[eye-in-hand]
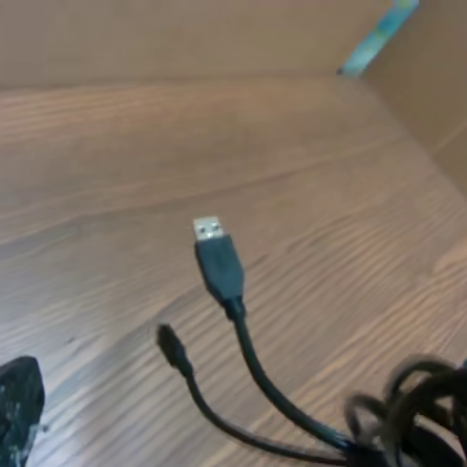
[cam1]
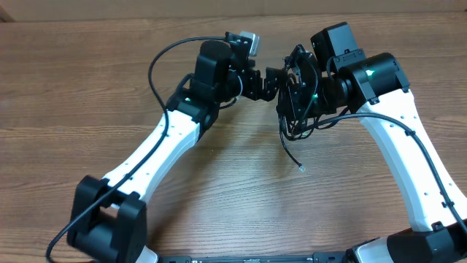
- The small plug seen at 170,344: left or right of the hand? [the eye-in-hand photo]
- Left
